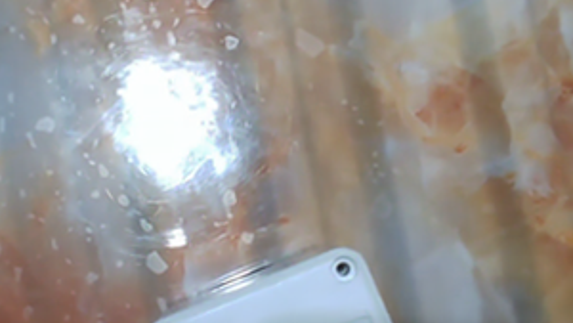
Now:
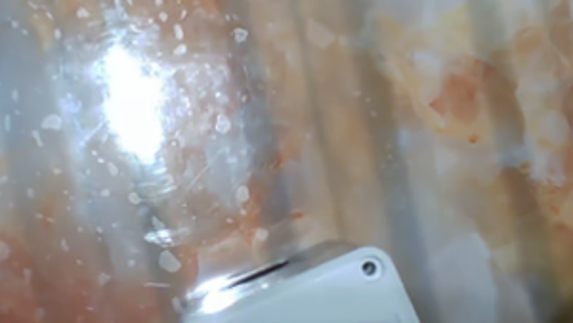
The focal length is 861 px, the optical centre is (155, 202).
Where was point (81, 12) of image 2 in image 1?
[76, 18]
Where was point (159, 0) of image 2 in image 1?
[153, 8]
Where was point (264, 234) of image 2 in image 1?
[250, 238]
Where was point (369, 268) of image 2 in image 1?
[344, 269]
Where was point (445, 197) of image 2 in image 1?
[431, 206]
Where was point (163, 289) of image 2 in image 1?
[149, 290]
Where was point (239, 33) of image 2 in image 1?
[230, 41]
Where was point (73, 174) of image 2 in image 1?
[65, 176]
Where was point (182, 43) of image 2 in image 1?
[174, 49]
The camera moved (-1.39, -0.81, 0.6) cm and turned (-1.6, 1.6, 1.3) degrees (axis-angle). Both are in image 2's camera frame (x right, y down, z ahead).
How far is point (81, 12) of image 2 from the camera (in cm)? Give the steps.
In image 1: (76, 18)
Lens distortion: small
Without the rotation = (76, 18) rotated by (1.6, -1.6, -1.3) degrees = (47, -6)
Parallax in x = 47 - 81 = -34 px
Pixels from centre = 47 - 155 = -108 px
Depth = (focal length * move right - pixels from centre * move ahead) / parallax = (861 * (-1.39) - (-108) * 0.6) / (-34) = (-1196.79 - (-64.8)) / (-34) = -1131.99 / (-34) = 33.3 cm
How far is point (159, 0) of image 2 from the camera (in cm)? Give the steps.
In image 1: (153, 8)
Lens distortion: small
Without the rotation = (153, 8) rotated by (1.6, -1.6, -1.3) degrees = (124, -17)
Parallax in x = 124 - 159 = -35 px
Pixels from centre = 124 - 155 = -31 px
Depth = (focal length * move right - pixels from centre * move ahead) / parallax = (861 * (-1.39) - (-31) * 0.6) / (-35) = (-1196.79 - (-18.6)) / (-35) = -1178.19 / (-35) = 33.7 cm
